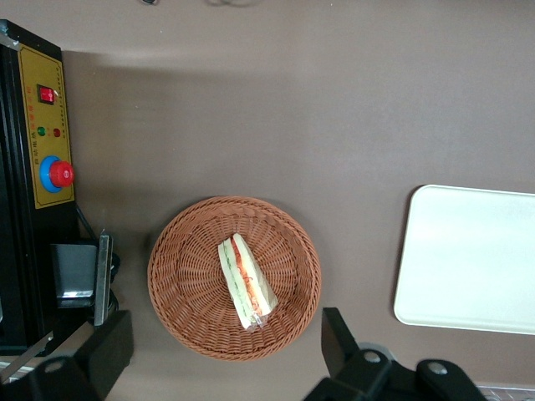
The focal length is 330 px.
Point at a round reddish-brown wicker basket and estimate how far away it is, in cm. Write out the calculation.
Location: (184, 276)
Opposite edges: (147, 278), (320, 278)
Size in pixels = 320 - 147 = 173 px
True size ≈ 29.0 cm
Distance = focal length * true size / size in pixels = 330 * 29.0 / 173 = 55.3 cm
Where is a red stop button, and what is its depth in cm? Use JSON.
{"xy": [55, 174], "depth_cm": 49.2}
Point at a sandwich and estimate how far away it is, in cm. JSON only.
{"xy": [247, 280], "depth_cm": 50.0}
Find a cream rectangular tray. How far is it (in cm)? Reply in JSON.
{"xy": [468, 259], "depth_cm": 59.4}
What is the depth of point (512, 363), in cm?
62.7
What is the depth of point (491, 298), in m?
0.60
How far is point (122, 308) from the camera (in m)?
0.61
